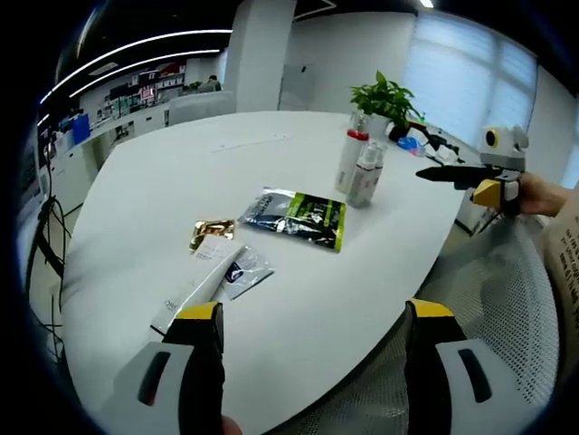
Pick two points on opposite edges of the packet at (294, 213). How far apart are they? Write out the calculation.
True size ≈ 15.7 cm
Opposite edges: (254, 202), (343, 228)
Size in the image = √((343 - 254)² + (228 - 202)²) = 93 px
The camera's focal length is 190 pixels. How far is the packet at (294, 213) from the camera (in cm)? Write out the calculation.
Distance = focal length · true size / size in the image = 190 · 15.7 / 93 = 32.1 cm
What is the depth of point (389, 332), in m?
0.19
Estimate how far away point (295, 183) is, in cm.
39.6
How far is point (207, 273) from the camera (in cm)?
18.7
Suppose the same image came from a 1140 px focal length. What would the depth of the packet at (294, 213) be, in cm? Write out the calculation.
Distance = focal length · true size / size in the image = 1140 · 15.7 / 93 = 192.5 cm
